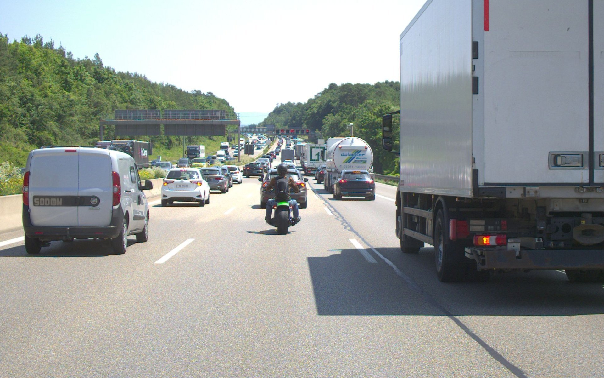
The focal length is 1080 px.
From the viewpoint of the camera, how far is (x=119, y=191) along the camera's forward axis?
59.5ft

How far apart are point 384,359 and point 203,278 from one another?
6.64 meters

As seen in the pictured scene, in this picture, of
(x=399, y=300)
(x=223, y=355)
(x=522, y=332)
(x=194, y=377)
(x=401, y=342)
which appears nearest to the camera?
(x=194, y=377)

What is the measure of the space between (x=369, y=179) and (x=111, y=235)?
33.5 meters

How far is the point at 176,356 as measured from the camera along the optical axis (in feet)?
28.3

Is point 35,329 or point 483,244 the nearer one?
point 35,329

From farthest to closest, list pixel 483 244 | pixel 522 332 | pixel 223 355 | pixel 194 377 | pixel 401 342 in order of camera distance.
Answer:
pixel 483 244 > pixel 522 332 > pixel 401 342 > pixel 223 355 > pixel 194 377

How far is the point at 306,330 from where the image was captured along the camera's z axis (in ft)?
33.2

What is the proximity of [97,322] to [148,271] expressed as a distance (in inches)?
205

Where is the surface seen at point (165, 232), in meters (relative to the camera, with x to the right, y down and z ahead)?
(-3.09, 1.09, 24.80)

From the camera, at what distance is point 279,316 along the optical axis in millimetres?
11092

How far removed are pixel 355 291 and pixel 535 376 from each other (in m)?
5.57

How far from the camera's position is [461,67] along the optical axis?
13.0 metres

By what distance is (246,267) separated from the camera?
16569mm

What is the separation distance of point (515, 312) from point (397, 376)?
12.9 ft

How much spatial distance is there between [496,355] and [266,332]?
223cm

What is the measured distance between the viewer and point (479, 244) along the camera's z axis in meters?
13.5

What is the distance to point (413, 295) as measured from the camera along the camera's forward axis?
1298cm

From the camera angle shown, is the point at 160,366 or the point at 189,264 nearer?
the point at 160,366

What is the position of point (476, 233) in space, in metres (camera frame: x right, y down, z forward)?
(2.16, 0.59, 13.20)

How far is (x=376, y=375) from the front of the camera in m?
7.96

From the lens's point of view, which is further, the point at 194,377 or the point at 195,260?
the point at 195,260

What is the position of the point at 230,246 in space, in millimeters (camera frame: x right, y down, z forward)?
(-1347, 1173, 20949)
